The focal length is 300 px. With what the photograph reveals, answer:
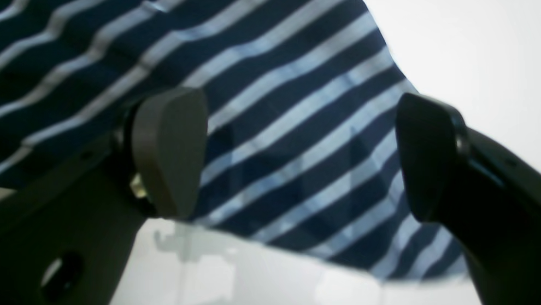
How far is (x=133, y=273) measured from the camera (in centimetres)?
24.8

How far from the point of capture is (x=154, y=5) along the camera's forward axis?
0.209 metres

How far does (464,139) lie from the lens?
6.7 centimetres

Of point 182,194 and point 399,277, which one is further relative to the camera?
point 399,277

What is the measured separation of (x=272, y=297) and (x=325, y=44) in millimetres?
203

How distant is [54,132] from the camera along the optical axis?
0.211 metres

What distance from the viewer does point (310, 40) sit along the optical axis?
0.212 meters

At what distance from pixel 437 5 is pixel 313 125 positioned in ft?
0.434

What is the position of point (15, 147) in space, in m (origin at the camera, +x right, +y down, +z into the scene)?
(-0.166, -0.004, 0.210)

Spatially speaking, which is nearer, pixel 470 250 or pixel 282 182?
pixel 470 250

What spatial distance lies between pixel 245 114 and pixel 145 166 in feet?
0.473

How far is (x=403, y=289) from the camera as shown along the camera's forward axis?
0.821 ft

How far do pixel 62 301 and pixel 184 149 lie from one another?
42mm

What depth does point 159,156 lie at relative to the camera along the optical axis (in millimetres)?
74

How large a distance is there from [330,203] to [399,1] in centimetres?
16.2

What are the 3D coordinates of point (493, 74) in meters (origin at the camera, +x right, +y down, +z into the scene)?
(0.178, -0.062, 0.220)

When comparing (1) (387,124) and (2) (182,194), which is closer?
(2) (182,194)

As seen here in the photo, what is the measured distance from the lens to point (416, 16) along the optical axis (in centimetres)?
21.4

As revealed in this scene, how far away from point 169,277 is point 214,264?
0.121ft

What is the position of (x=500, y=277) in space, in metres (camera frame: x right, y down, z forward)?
(0.049, 0.026, 0.060)

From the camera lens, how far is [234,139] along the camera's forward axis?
0.218m
